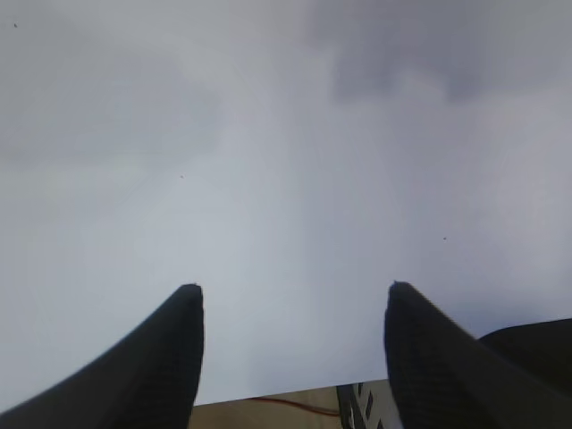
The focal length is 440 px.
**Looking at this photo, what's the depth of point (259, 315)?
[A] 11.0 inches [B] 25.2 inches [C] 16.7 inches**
[A]

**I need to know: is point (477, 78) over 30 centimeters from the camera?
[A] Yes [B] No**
[B]

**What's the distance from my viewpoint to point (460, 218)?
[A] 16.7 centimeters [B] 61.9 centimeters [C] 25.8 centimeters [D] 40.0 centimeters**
[C]

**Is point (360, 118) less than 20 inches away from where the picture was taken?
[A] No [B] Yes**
[B]

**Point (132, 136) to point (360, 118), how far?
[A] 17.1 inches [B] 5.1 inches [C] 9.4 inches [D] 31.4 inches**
[B]

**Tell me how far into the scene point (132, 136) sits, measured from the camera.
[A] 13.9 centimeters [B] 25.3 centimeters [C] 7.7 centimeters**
[B]

